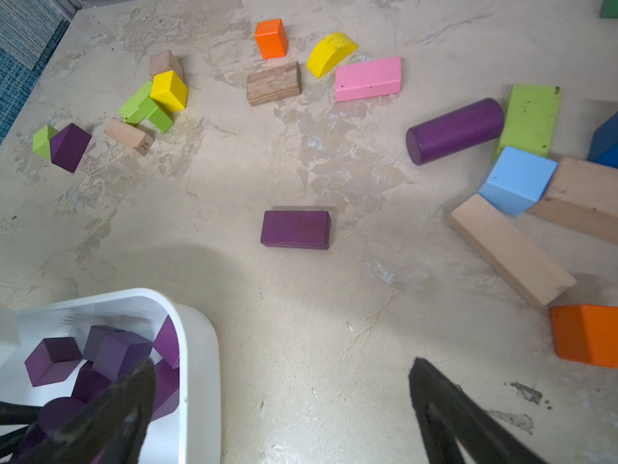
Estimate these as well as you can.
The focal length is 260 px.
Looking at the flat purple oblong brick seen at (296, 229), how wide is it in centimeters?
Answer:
I'd say 3.1 cm.
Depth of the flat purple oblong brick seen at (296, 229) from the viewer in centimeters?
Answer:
The flat purple oblong brick seen at (296, 229) sits about 22.7 cm away.
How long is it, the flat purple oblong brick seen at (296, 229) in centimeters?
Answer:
Around 6.0 cm, longest side.
